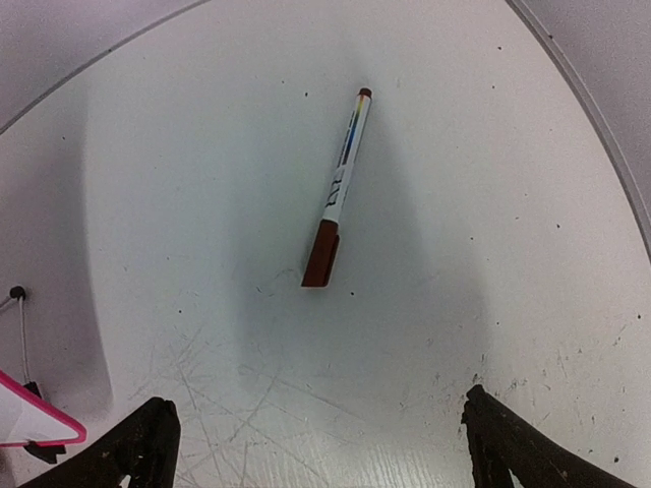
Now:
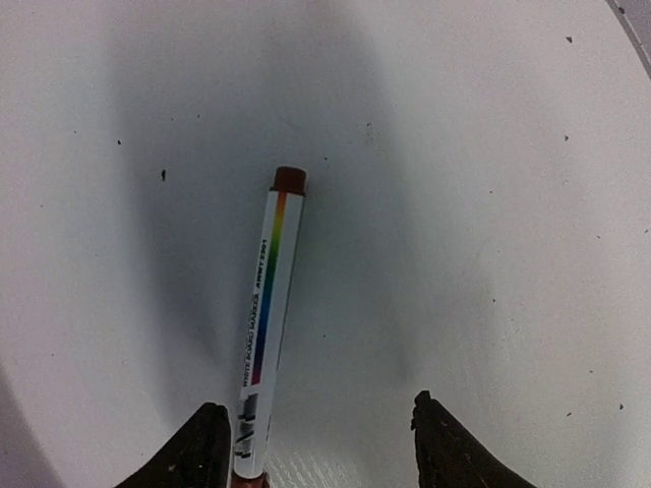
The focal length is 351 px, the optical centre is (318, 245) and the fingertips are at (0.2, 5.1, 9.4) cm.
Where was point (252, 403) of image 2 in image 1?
[341, 173]
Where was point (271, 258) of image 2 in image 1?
[356, 117]
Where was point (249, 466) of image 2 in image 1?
[334, 208]
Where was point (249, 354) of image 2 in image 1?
[343, 149]
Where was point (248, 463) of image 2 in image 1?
[334, 209]
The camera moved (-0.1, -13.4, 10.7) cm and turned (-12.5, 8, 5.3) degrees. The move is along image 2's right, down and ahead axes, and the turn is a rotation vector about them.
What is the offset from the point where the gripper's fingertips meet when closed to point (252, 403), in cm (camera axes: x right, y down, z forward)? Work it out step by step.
Match in image 1: (341, 173)
Lens distortion: large, but it mostly cancels out here
With the camera's turn undone = (341, 173) rotated by (12.5, -8, -5.3) degrees = (281, 88)
Shift in y = 88 − 403 = -315 px
Pixels from centre = 88 − 245 = -157 px
Depth = (focal length × move down − pixels from centre × move ahead) / shift = (351 × (-13.4) − (-157) × 10.7) / (-315) = (-4703.4 − (-1679.9)) / (-315) = -3023.5 / (-315) = 9.6 cm
Right of the camera ≈ -1.9 cm
Down from the camera ≈ 4.7 cm
From the fingertips = (right, down, depth) − fingertips = (-1.9, 4.7, 9.6) − (0.2, 5.1, 9.4) = (-2.1, -0.4, 0.2) cm
Between the fingers? maybe
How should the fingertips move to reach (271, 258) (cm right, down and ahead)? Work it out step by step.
Match in image 1: (356, 117)
Lens distortion: small
With the camera's turn undone = (356, 117) rotated by (12.5, -8, -5.3) degrees = (291, 21)
Shift in y = 21 − 258 = -237 px
Pixels from centre = 21 − 245 = -224 px
Depth = (focal length × move down − pixels from centre × move ahead) / shift = (351 × (-13.4) − (-224) × 10.7) / (-237) = (-4703.4 − (-2396.8)) / (-237) = -2306.6 / (-237) = 9.7 cm
Right of the camera = (x − centre x) × depth / focal length = (271 − 318) × 9.7 / 351 = -1.3 cm
Down from the camera = (y − centre y) × depth / focal length = (258 − 245) × 9.7 / 351 = 0.4 cm
From the fingertips = (right, down, depth) − fingertips = (-1.3, 0.4, 9.7) − (0.2, 5.1, 9.4) = (-1.5, -4.7, 0.3) cm
Between the fingers? no
